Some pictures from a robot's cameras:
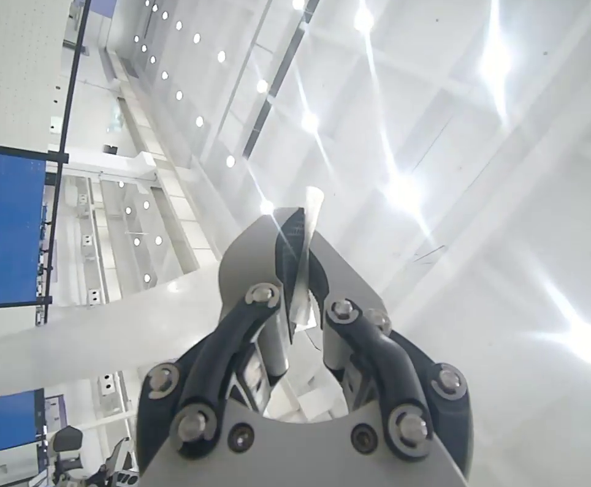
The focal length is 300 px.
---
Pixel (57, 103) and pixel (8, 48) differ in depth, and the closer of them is pixel (8, 48).
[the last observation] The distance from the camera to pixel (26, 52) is 154 centimetres.
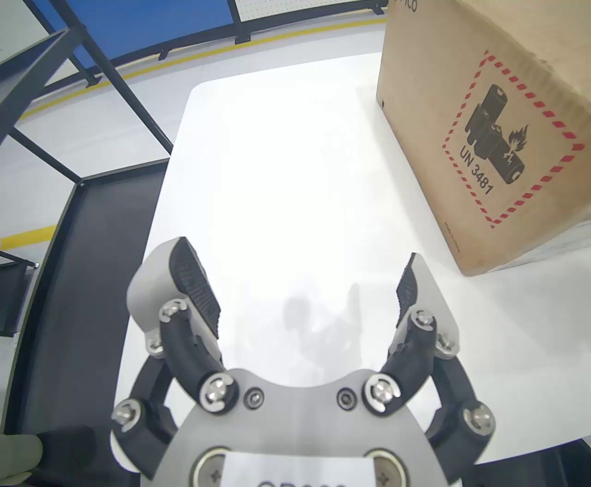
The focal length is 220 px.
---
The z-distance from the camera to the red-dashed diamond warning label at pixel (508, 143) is 14 centimetres.
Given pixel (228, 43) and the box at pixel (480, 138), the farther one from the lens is pixel (228, 43).
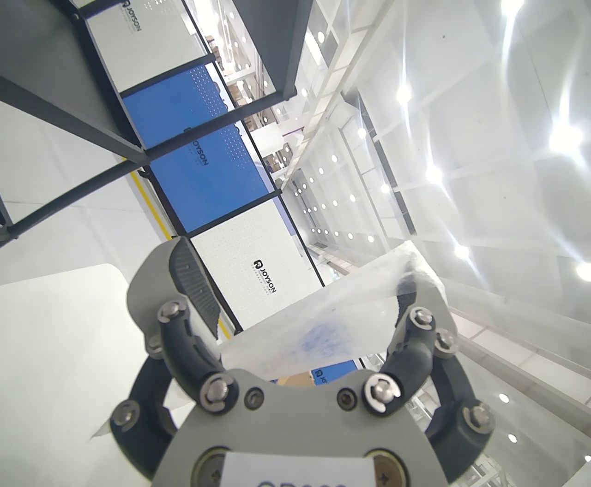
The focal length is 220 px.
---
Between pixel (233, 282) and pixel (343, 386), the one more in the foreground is pixel (343, 386).
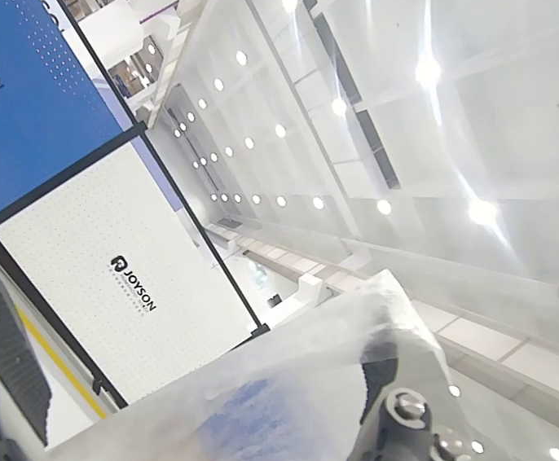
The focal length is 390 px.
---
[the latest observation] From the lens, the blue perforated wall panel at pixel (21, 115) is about 190 centimetres away.
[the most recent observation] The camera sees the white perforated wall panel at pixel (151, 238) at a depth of 223 centimetres.
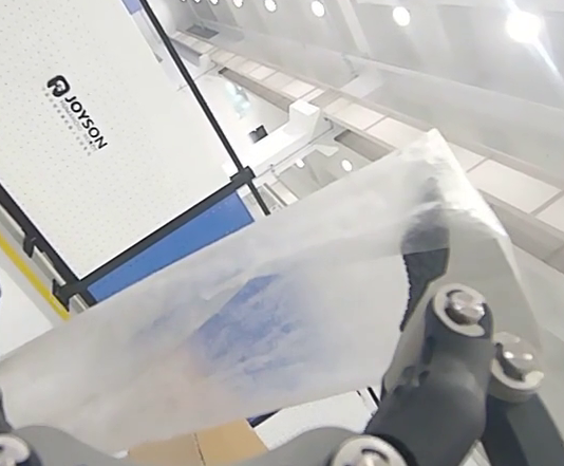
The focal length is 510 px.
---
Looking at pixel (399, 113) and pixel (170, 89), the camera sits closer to pixel (170, 89).
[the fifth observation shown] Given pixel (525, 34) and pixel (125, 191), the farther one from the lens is pixel (525, 34).
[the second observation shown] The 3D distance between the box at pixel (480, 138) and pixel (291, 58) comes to 193 centimetres.
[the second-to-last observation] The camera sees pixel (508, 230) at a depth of 883 centimetres.
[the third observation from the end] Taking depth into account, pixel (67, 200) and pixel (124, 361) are 36 centimetres apart.
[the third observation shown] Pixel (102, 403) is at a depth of 27 centimetres.
